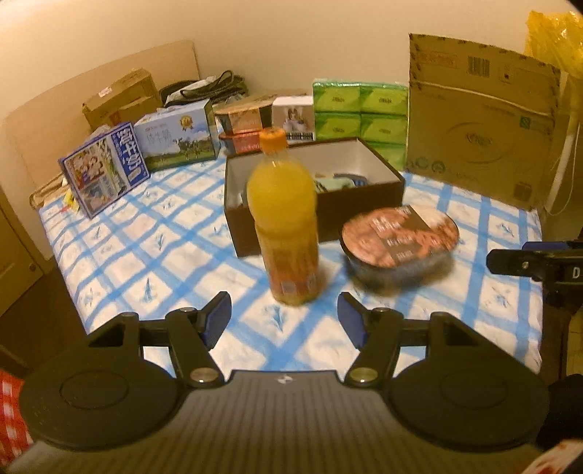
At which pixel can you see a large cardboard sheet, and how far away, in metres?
(481, 124), 0.491 metres

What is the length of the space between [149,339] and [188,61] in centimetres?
202.2

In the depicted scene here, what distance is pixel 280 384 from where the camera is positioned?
0.184 feet

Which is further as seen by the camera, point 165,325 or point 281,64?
point 281,64

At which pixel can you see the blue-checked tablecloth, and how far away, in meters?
(153,233), 0.621 meters

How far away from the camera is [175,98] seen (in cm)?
132.4

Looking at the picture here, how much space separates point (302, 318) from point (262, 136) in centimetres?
27.6

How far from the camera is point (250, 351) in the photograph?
37.1 centimetres

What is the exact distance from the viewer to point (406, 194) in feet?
2.076

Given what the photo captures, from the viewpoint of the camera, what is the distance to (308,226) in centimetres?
35.1

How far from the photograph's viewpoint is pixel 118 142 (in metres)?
0.744

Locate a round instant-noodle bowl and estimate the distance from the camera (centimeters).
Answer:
(398, 244), 38.9 centimeters

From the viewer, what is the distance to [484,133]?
498 millimetres

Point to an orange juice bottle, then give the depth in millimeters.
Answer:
[283,219], 328 millimeters

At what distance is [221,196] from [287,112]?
1.042ft

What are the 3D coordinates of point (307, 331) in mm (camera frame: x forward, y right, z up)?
(393, 34, -152)

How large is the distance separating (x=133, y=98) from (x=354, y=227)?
4.587 ft

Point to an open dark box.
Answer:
(320, 204)

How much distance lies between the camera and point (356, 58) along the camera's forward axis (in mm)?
1070

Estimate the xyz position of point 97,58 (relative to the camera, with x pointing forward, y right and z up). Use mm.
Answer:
(1065, -1103, 1017)

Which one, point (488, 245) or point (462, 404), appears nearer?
point (462, 404)
